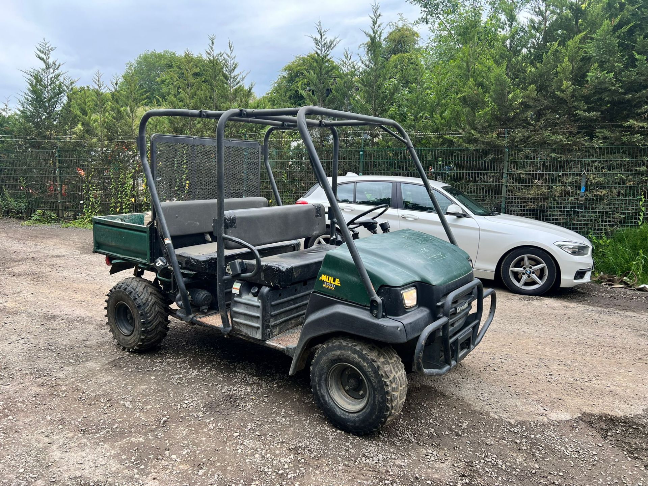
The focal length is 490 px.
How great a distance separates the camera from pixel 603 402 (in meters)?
3.84

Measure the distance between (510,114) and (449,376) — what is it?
23.3 ft

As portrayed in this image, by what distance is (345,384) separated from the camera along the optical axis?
3367 millimetres

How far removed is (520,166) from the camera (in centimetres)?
941

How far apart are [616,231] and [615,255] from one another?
712 millimetres

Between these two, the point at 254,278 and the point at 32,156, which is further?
the point at 32,156

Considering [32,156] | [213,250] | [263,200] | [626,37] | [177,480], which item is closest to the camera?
[177,480]

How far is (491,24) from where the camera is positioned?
56.4 feet

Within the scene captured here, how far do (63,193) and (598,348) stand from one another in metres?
13.5

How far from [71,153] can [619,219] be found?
1319 centimetres

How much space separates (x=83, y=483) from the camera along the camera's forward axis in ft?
9.11

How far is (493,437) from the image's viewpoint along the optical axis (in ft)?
10.8

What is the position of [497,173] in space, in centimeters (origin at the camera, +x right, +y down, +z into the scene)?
(340, -135, 961)

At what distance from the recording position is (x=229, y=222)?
3.78 metres

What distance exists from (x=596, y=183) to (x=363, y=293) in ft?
24.9

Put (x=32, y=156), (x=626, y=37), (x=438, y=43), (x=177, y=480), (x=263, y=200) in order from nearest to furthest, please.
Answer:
1. (x=177, y=480)
2. (x=263, y=200)
3. (x=626, y=37)
4. (x=32, y=156)
5. (x=438, y=43)

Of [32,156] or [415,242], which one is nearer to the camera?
[415,242]

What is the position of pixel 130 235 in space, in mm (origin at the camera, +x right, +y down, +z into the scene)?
(-1835, -75, 4660)

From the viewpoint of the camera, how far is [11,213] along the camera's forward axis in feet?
46.7

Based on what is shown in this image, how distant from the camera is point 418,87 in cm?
1208

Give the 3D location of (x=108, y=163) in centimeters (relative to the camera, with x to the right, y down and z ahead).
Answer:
(-578, -213, 1319)

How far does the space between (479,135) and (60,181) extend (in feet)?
36.5

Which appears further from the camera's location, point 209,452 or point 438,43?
point 438,43
